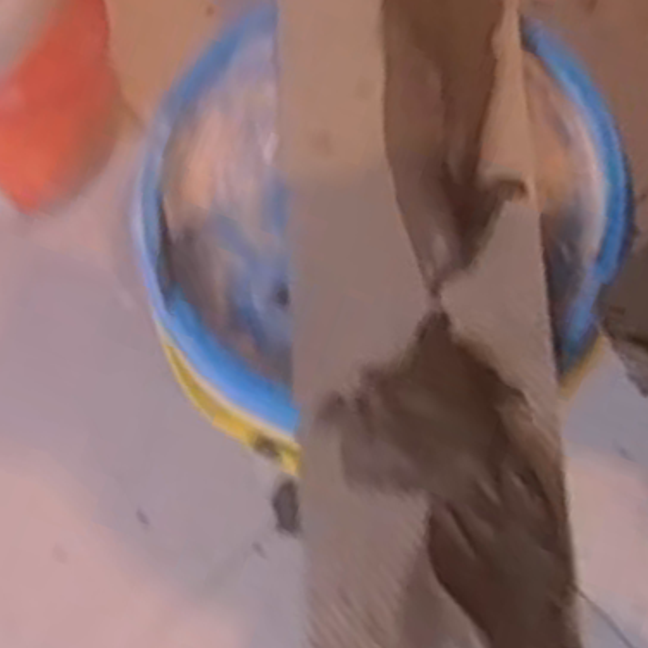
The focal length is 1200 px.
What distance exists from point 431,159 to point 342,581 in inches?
9.70

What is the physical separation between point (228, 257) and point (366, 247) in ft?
0.285

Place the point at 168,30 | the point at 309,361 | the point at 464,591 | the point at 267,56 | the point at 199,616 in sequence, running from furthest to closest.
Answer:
the point at 168,30 > the point at 199,616 > the point at 267,56 > the point at 309,361 > the point at 464,591

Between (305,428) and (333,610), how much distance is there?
101 millimetres

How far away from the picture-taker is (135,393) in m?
1.040

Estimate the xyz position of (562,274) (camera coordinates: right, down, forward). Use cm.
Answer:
(14.3, -3.0, 72.6)

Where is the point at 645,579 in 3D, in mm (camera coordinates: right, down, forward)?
(261, 208, 988)

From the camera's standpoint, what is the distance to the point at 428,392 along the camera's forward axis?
2.207 ft

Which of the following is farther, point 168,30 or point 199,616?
point 168,30

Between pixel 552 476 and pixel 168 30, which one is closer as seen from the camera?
pixel 552 476

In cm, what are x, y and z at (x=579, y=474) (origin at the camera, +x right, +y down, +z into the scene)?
(21.5, 12.7, 101.8)

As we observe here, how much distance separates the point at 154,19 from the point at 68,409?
0.390 meters

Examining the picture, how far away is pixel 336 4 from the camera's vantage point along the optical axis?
0.755m

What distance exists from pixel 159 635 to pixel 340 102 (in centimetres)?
49.0

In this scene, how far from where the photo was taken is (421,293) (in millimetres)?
695

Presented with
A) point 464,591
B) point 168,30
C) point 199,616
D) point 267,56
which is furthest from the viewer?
point 168,30

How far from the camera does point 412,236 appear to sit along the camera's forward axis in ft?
2.292

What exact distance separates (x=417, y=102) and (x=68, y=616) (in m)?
0.543

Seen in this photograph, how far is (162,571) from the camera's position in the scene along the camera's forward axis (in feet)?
3.288

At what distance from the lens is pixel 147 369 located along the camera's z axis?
1.045 metres

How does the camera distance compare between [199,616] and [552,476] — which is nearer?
[552,476]

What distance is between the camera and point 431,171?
2.304 feet

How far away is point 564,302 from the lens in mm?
718
